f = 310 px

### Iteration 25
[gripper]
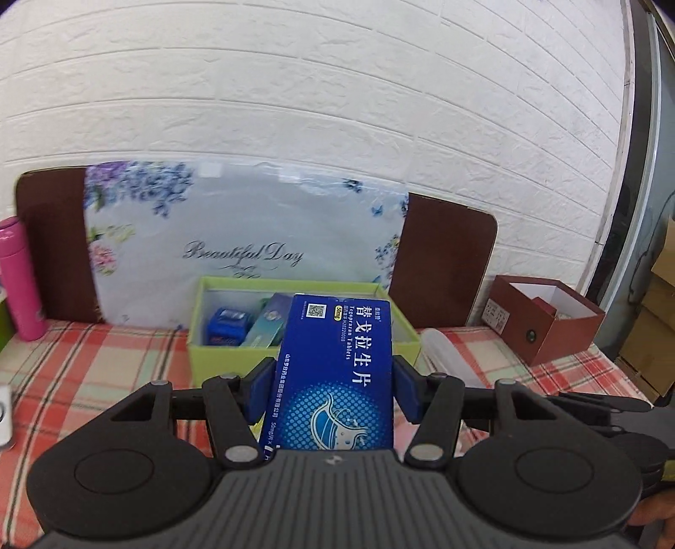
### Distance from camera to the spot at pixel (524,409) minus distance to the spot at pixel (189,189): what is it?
-29.3 cm.

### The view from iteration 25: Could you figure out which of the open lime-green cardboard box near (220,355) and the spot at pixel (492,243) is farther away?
The spot at pixel (492,243).


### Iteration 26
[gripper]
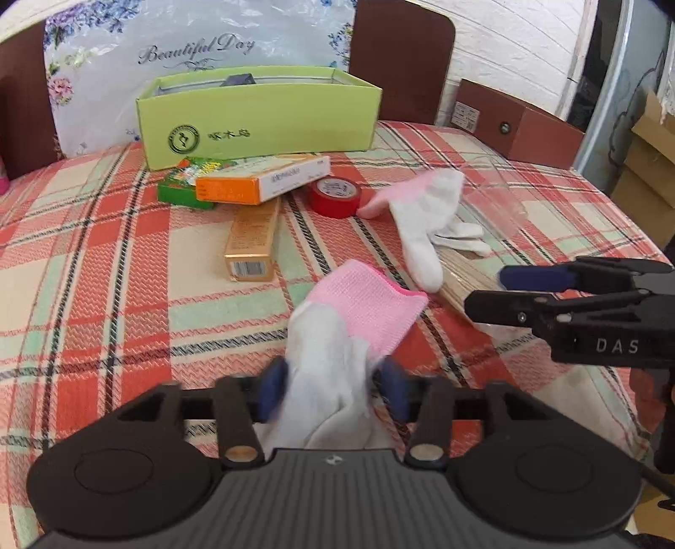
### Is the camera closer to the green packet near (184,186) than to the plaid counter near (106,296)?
No.

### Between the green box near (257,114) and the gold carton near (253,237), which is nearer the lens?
The gold carton.


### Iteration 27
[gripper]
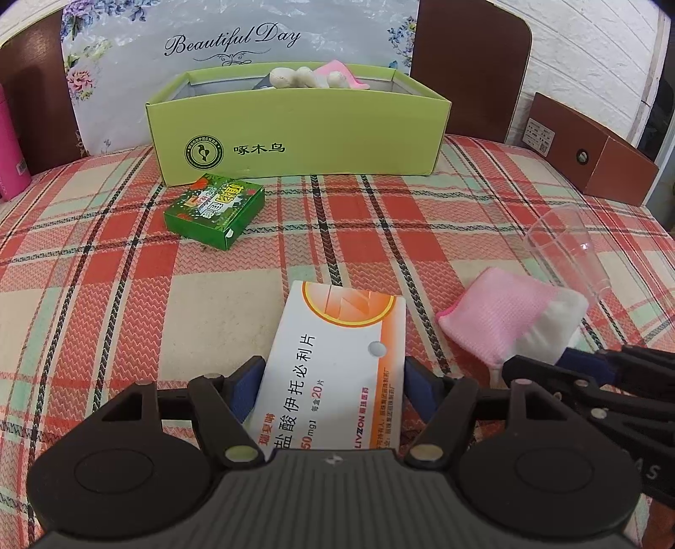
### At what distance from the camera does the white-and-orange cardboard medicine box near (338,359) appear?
13.8 cm.

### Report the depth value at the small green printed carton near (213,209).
21.8 cm.

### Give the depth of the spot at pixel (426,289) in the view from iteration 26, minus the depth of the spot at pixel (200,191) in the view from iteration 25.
-16.4 cm.

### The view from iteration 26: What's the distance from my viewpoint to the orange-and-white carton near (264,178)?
21.0 cm.

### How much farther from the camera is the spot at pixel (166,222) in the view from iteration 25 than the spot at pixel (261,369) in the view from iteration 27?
24.8 cm.

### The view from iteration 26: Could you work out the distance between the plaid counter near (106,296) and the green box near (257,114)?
23.8 cm.

